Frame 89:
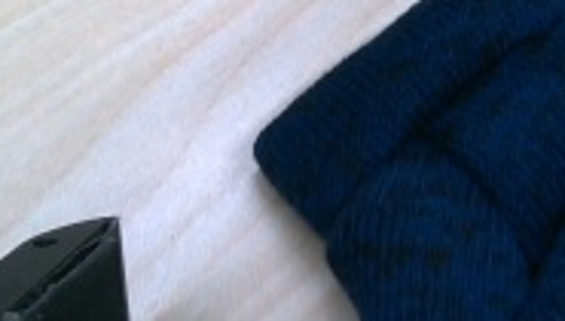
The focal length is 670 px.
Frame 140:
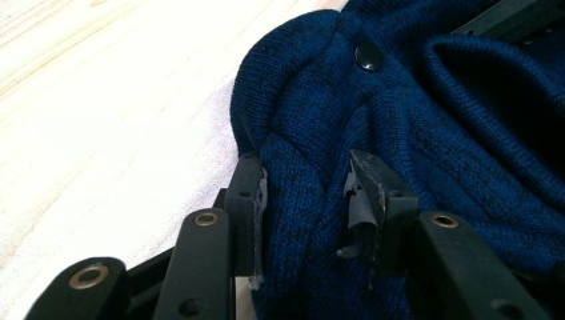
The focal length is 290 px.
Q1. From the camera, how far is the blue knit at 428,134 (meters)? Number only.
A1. 0.094

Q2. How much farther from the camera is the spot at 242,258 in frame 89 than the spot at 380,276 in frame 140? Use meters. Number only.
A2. 0.046

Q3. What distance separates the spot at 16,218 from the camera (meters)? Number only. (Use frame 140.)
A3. 0.106

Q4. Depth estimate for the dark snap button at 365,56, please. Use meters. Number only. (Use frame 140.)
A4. 0.102

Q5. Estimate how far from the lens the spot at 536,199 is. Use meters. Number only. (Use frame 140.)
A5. 0.099

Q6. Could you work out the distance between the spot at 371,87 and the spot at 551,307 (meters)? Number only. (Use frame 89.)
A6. 0.047

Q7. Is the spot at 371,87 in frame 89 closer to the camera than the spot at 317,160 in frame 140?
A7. No

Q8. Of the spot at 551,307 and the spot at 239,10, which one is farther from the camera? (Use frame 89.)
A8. spot at 239,10

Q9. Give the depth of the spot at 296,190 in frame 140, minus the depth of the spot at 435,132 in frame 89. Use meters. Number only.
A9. -0.025

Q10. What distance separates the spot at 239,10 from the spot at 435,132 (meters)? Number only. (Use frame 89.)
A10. 0.057

